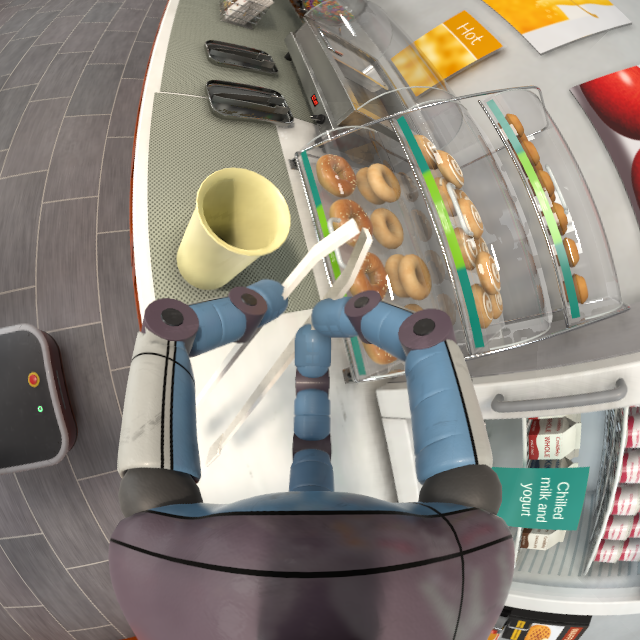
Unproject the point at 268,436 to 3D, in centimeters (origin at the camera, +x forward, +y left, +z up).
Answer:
(36.9, 7.4, -16.6)

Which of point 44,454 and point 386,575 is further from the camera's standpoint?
point 44,454

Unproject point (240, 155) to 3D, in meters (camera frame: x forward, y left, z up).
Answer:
(0.424, 0.142, 0.295)

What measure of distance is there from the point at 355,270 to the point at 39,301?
53.08 inches

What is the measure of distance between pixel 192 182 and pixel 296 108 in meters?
0.387

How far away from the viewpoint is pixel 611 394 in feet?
0.549

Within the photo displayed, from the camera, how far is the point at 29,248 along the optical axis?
713mm

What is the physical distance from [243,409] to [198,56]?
2.424 ft

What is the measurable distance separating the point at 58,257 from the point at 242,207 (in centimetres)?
117.2

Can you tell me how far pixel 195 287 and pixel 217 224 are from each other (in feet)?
0.297

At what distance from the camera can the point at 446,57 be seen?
0.537 meters

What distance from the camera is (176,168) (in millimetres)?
346

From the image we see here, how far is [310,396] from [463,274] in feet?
1.163

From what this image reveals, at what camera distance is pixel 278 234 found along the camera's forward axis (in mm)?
278

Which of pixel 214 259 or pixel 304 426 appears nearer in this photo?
pixel 304 426

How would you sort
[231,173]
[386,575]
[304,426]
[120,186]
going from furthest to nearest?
1. [120,186]
2. [231,173]
3. [304,426]
4. [386,575]

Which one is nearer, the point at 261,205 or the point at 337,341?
the point at 261,205

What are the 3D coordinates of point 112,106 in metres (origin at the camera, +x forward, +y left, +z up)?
(0.976, 1.247, 1.283)

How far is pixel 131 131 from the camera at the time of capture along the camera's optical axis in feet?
3.490

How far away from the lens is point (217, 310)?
89 millimetres

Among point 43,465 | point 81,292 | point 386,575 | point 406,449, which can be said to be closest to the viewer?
point 386,575

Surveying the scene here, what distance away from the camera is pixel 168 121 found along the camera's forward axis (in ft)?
1.121

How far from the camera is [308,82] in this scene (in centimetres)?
49.3
